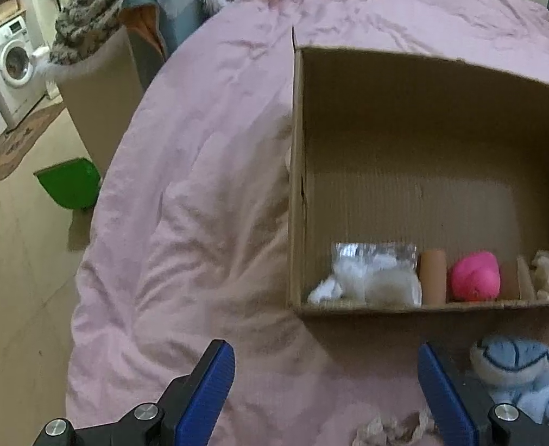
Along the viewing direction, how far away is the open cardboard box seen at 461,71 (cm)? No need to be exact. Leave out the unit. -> 21
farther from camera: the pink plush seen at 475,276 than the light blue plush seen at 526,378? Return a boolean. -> true
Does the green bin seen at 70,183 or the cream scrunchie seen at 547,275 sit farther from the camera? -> green bin
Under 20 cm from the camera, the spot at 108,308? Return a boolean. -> false
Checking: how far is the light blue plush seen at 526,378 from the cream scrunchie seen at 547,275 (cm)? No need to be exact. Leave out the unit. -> 11
